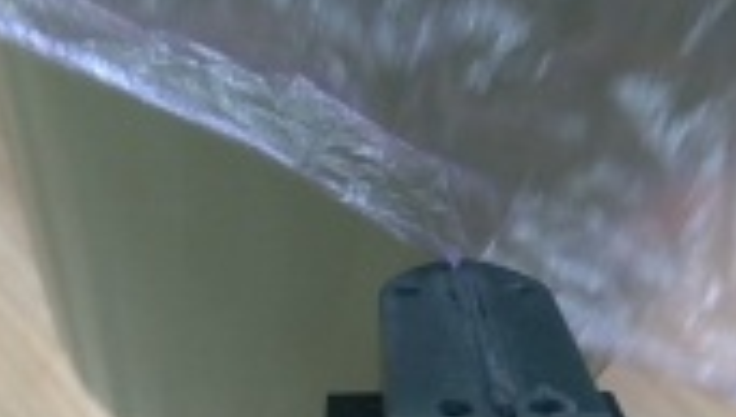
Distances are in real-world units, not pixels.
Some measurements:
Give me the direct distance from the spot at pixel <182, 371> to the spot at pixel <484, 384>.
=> 12.5 centimetres.
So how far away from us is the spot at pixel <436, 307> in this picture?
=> 10.2 centimetres.
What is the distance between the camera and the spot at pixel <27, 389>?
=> 23.4 centimetres.
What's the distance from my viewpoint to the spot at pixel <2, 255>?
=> 26.3 centimetres.
